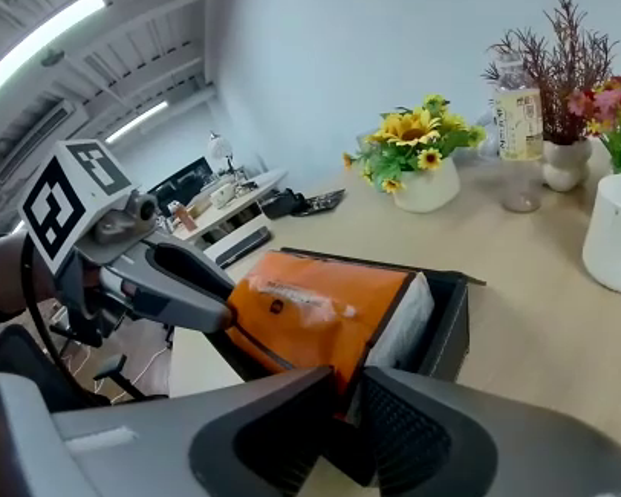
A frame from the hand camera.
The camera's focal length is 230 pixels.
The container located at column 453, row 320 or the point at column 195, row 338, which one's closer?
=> the container located at column 453, row 320
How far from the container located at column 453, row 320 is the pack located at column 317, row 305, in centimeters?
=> 8 centimeters
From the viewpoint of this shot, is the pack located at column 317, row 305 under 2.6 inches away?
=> no
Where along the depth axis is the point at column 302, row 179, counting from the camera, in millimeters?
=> 2462 millimeters
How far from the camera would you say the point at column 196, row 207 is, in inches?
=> 61 inches
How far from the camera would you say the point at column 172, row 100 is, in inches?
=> 145 inches
